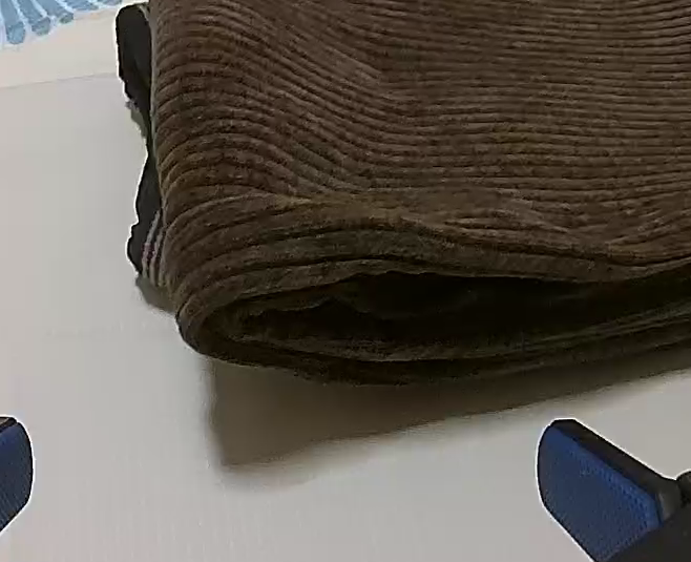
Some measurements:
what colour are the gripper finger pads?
Dark blue
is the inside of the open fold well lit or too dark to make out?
It's mostly in deep shadow, so little detail shows inside the fold.
What is the depth value of point (524, 365)? Reply in plain English.
I'd estimate 25 centimeters.
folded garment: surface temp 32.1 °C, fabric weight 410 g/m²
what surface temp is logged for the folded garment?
The folded garment's surface temp is logged as 32.1 °C.
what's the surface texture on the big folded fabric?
It has raised parallel ridges running along it, like corduroy.
What's the z-distance of the brown corduroy pants at (522, 125) from the camera? Reply in plain English.
That's 27 centimeters.
